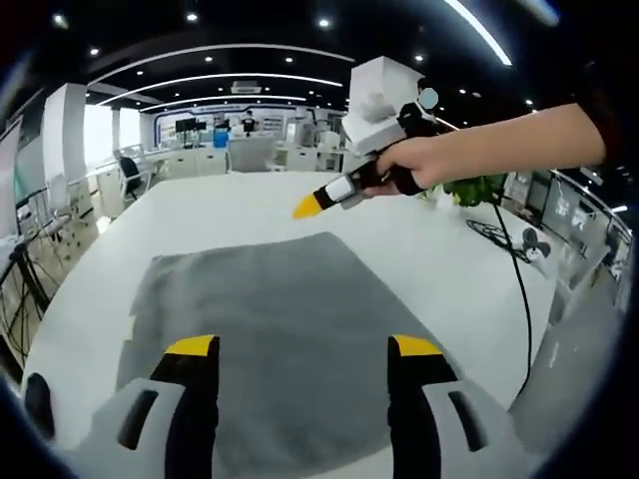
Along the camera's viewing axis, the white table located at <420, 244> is 45 centimetres out.
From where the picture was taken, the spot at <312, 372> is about 18 centimetres away.
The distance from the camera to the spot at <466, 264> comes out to 39 centimetres.
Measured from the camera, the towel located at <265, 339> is 21 centimetres away.
